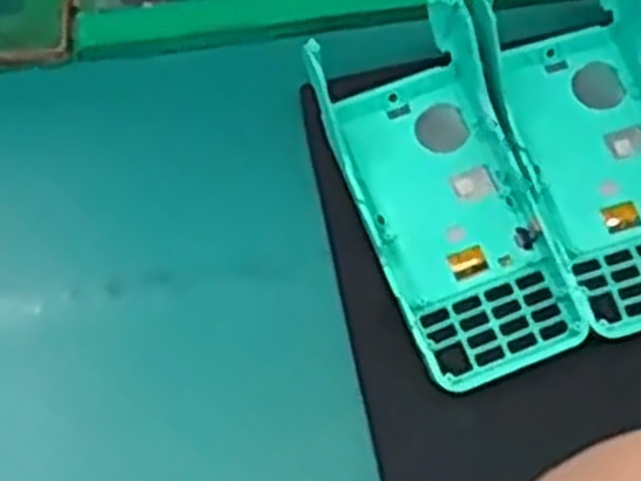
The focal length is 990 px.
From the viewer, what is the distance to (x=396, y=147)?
0.482 m

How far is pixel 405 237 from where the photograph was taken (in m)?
0.465

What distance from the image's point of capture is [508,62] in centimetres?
49.2

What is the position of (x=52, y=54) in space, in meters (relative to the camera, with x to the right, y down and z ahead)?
(-0.140, -0.098, 0.518)

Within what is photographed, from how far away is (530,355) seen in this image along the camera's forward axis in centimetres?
44.1

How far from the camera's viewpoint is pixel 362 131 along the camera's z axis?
485 mm

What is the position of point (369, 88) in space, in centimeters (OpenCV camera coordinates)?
(2.5, -7.7, 49.8)

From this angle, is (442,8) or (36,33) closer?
(442,8)

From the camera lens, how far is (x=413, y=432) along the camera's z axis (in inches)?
17.58

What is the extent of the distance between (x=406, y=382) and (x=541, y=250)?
0.087m

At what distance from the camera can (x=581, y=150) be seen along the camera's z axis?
18.80 inches

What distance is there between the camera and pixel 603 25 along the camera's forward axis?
0.488 meters

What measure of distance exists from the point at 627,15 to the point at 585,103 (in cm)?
4.9

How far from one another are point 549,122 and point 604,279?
82mm

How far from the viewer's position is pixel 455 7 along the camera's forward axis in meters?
0.452

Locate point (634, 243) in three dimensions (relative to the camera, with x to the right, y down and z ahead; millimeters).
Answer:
(148, 2, 461)

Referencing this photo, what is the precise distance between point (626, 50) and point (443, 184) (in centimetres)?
12.1

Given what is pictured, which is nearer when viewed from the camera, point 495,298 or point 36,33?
point 495,298

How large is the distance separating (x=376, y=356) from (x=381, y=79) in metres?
0.141

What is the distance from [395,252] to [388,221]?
15mm
